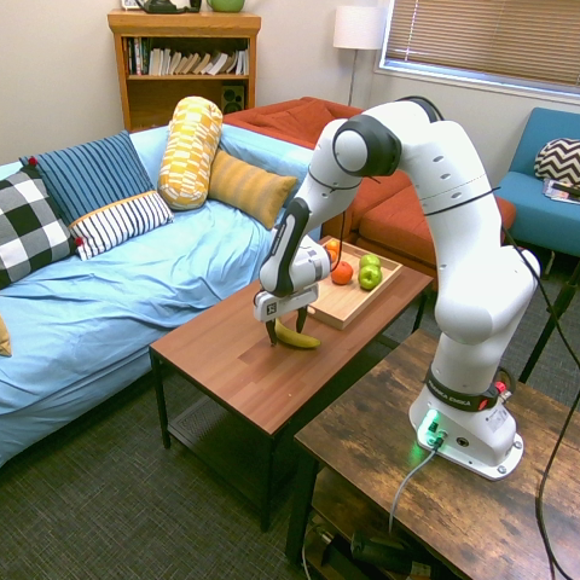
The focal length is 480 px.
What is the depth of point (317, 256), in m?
1.129
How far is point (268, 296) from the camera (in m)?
1.244
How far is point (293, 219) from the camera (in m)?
1.015
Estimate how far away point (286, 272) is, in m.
1.070
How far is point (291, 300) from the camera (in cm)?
129.2
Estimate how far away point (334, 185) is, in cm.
95.4
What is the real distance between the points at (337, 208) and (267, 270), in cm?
21.9
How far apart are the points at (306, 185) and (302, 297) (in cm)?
39.3
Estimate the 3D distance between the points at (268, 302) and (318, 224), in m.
0.312
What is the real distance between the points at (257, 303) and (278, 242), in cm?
23.8
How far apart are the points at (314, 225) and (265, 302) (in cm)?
30.6
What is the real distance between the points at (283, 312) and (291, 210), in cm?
36.1
